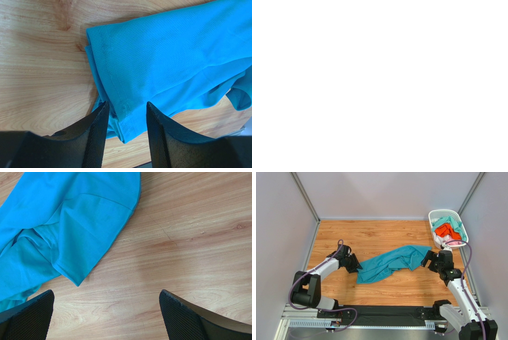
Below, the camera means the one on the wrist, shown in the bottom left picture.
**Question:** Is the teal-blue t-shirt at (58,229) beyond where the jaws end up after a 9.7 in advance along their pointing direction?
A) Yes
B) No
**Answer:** B)

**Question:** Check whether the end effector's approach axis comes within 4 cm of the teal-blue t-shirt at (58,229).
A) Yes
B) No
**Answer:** B)

